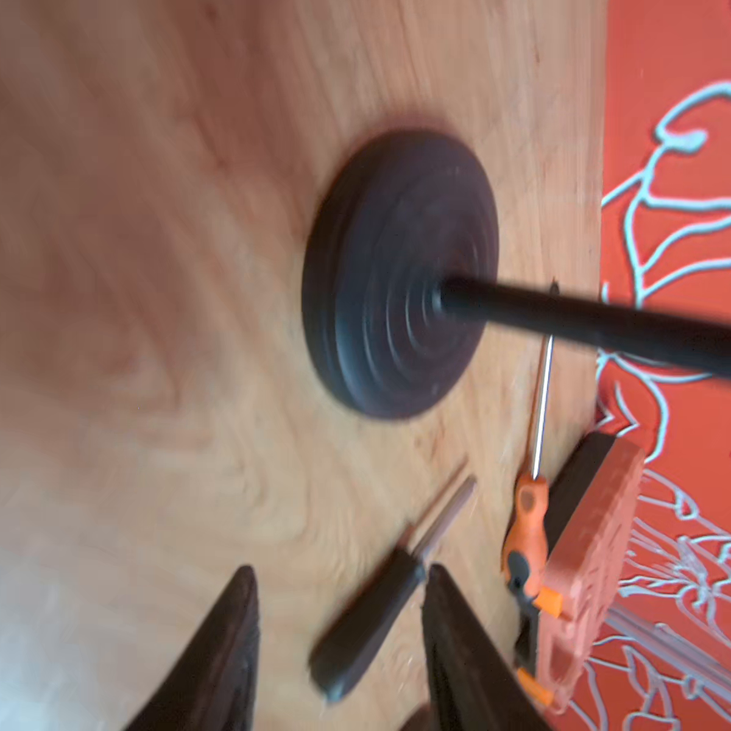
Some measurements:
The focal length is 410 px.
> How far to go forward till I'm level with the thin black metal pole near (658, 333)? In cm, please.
4.5cm
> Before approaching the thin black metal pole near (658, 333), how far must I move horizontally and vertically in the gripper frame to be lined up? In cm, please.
9.2cm right, 4.0cm up
